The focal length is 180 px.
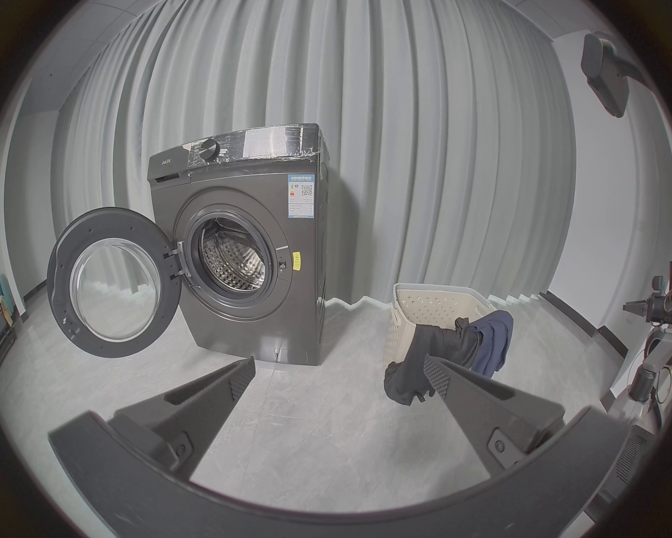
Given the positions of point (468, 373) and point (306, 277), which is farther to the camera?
point (306, 277)

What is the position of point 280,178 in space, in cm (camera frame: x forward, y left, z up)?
(41.6, 13.9, 22.5)

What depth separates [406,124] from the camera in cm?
75.3

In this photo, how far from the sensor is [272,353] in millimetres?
674

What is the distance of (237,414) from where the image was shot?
48.0 cm

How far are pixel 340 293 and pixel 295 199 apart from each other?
0.803 meters

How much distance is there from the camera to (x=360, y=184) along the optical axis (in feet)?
2.872

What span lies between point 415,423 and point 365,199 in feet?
3.336

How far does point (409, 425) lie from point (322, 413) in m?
0.306

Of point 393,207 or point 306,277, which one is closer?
point 306,277

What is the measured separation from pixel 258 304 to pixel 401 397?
0.556 metres

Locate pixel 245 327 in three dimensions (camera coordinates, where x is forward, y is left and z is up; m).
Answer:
(0.622, 0.339, -0.221)

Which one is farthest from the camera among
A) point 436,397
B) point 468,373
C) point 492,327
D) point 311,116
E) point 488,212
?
point 488,212

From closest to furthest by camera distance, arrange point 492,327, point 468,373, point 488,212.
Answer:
point 468,373
point 492,327
point 488,212

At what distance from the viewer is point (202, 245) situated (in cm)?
57.8

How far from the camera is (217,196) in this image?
445 millimetres

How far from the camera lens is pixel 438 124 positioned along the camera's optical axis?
736 mm

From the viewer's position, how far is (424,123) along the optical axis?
2.522 feet

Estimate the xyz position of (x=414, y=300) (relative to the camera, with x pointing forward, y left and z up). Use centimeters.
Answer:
(70.4, -32.5, -13.3)

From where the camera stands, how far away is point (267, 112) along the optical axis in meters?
0.775

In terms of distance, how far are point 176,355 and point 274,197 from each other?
0.881 metres

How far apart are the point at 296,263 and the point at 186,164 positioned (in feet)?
1.460

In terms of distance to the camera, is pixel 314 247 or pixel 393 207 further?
pixel 393 207
